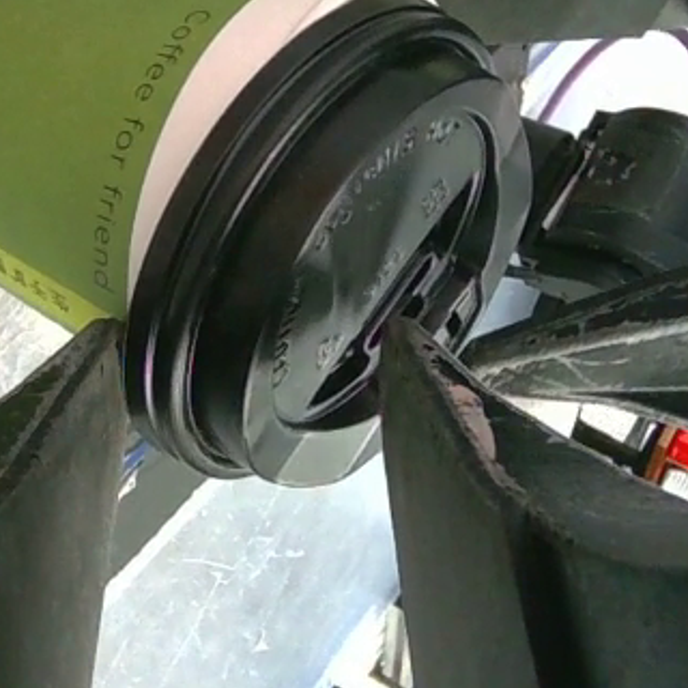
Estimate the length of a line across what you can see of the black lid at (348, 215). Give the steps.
Actual size: about 8.0 cm
Edges: (193, 462), (466, 30)
Size in the image = sqrt((466 - 193)^2 + (462 - 30)^2) = 511 px
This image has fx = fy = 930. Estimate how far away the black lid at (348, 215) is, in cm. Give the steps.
Depth = focal length * actual size / size in the image = 930 * 8.0 / 511 = 14.6 cm
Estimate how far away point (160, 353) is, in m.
0.13
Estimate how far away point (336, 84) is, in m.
0.13
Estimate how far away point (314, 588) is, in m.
0.59
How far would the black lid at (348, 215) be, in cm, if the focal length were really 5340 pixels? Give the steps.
Depth = focal length * actual size / size in the image = 5340 * 8.0 / 511 = 83.6 cm
